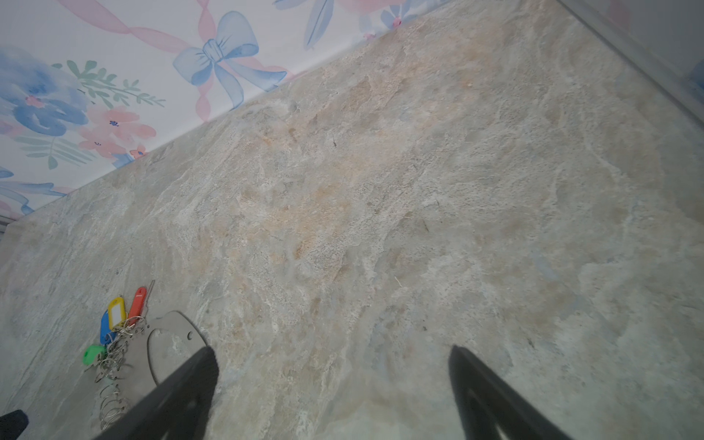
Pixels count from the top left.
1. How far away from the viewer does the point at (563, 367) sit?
0.183m
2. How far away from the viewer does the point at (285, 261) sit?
0.296m
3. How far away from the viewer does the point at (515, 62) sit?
0.290m
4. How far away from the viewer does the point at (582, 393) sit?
0.175m
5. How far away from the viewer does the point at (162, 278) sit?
0.352m
